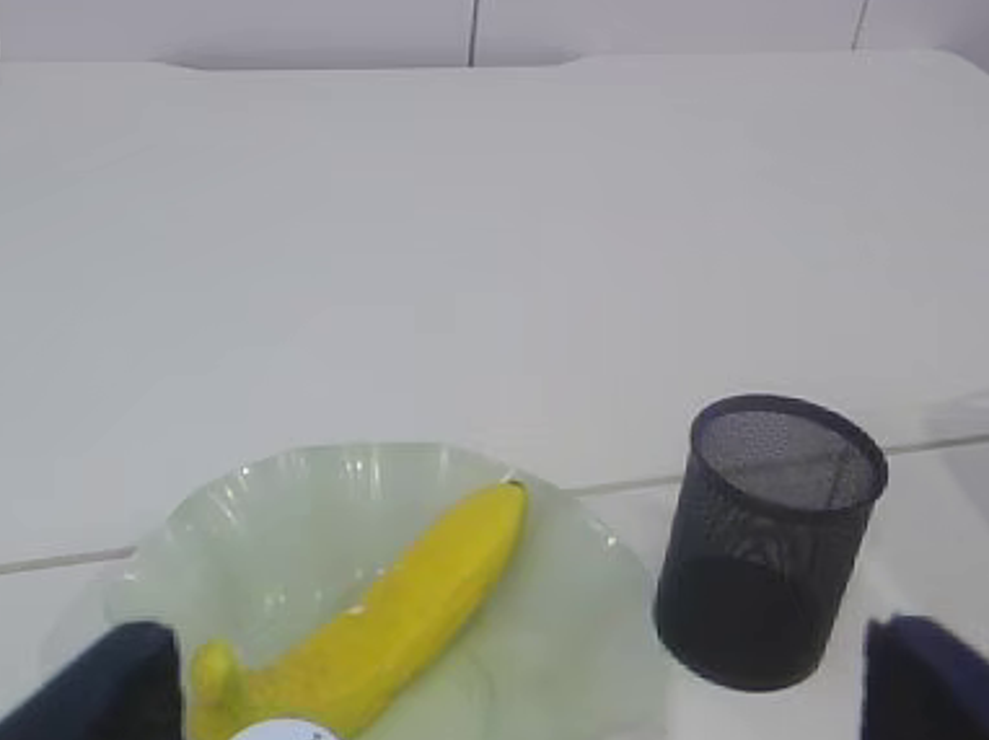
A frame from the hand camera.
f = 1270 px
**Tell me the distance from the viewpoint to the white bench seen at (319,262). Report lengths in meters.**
Around 0.83 m

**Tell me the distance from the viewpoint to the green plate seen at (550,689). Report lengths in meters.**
Around 0.54 m

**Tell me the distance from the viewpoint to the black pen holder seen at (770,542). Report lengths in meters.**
Around 0.51 m

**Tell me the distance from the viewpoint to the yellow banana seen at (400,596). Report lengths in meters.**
Around 0.53 m

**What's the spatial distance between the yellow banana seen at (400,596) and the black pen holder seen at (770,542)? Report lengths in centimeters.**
Around 15 cm

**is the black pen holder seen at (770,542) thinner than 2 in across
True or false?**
False

